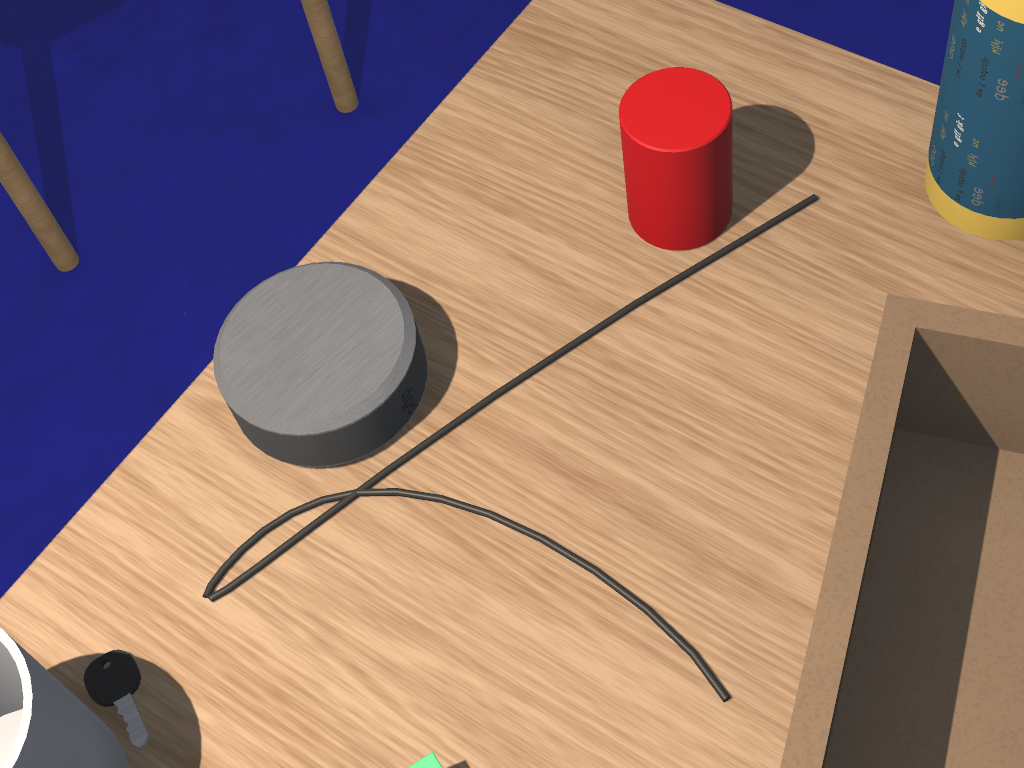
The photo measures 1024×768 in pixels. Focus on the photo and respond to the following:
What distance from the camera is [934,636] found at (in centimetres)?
53.3

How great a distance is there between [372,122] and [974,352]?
51.58 inches

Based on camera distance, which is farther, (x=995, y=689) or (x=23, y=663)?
(x=995, y=689)

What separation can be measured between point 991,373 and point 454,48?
135.7 centimetres

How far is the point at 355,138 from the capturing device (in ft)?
5.713

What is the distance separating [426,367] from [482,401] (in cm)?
2.9

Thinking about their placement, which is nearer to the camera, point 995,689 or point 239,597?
point 995,689

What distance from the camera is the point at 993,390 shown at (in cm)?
53.7

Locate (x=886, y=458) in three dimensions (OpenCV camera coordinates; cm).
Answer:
(12.6, 2.5, 49.3)

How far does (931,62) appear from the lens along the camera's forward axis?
1691 millimetres

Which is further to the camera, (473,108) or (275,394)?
(473,108)

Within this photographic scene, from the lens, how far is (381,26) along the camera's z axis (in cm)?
183.5

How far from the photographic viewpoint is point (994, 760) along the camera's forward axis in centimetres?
50.7

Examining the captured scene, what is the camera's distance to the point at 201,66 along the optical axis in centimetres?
183.8

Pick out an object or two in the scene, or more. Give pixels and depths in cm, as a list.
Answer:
- key [118,690]: 56.2 cm

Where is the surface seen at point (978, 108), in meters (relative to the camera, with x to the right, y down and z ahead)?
(0.181, -0.107, 0.568)

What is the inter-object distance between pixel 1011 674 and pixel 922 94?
0.280 metres

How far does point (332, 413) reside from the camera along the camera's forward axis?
1.896 ft
